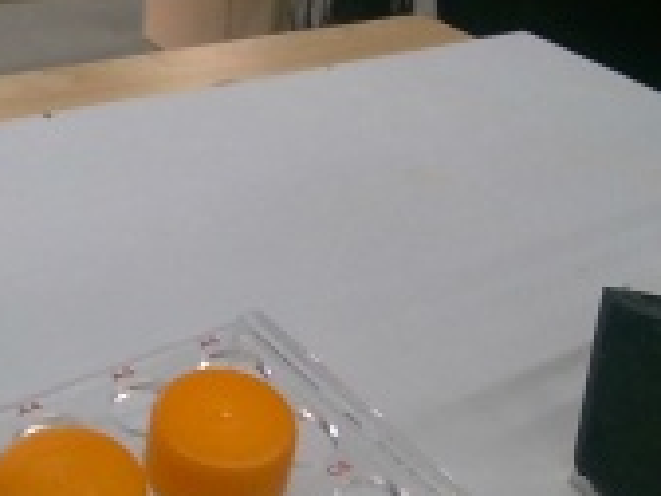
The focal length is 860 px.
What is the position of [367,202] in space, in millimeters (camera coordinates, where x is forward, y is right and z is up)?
(432, 16, 21)

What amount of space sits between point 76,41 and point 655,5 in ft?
5.148

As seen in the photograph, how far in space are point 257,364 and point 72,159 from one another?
0.246 metres

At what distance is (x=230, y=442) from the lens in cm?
11.3

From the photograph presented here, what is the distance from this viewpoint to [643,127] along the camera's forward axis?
57.2 cm

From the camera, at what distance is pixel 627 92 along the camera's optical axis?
0.620 m

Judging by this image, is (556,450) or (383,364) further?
(383,364)

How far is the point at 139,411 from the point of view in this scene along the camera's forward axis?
0.185 meters

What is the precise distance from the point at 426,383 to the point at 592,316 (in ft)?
0.316

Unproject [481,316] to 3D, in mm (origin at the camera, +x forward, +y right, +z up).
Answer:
(368, 61, -29)

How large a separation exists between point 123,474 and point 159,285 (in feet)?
0.795

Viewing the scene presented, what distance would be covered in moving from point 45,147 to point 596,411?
1.207 feet

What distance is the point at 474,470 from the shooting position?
0.957 ft

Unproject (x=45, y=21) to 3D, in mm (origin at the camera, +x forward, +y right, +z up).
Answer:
(2417, -822, 651)

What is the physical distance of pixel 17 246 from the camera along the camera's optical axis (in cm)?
34.7

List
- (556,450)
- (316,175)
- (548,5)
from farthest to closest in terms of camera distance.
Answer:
(548,5) → (316,175) → (556,450)

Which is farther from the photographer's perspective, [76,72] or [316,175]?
[76,72]

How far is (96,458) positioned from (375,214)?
0.325 m

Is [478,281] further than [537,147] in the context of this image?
No

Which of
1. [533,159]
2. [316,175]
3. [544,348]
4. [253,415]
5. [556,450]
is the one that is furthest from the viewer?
[533,159]

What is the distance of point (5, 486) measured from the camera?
0.317 ft

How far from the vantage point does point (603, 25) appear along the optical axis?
1.357 m

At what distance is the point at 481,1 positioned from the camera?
1563 millimetres
